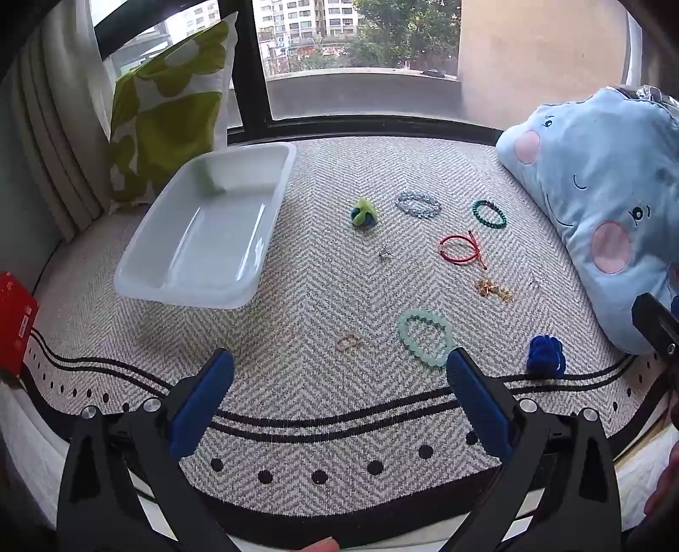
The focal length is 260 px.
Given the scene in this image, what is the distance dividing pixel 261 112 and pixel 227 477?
0.675m

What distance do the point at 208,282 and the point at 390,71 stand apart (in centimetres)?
57.8

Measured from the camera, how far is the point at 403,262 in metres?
0.309

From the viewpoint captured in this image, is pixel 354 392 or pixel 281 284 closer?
pixel 354 392

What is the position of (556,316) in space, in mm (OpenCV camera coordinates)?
(279, 50, 245)

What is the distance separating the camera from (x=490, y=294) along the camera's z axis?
0.273 m

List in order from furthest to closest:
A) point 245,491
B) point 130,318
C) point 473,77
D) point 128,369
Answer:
point 473,77 > point 130,318 > point 128,369 > point 245,491

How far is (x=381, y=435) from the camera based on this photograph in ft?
0.647

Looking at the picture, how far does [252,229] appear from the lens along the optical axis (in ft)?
1.167

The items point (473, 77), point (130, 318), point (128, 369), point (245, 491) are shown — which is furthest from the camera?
point (473, 77)

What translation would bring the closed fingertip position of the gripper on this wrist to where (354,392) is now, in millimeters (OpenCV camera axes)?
(15, 71, 92)

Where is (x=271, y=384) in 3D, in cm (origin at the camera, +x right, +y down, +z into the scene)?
(-6.5, 10.3, 23.1)

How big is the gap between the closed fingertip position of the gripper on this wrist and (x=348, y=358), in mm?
121

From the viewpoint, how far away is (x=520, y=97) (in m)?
0.446

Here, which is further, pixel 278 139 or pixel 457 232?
pixel 278 139

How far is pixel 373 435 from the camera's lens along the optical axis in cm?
19.8

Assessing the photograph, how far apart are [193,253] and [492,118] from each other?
2.456 ft

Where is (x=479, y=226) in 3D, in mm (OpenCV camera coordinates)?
(208, -75, 341)

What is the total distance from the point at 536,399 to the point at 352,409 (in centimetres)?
19.7

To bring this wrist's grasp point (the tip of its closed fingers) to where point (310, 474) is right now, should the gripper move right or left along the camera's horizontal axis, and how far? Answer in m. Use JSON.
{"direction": "left", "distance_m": 0.024}

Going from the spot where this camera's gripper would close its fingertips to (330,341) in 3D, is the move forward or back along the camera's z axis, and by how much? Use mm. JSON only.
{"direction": "forward", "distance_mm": 125}

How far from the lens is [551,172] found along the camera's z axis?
0.291m

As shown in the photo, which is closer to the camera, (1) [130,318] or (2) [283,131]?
(1) [130,318]

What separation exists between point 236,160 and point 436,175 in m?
0.348

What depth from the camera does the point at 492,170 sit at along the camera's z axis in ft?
1.436

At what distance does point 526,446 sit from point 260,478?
0.222 m

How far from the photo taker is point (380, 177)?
419 mm
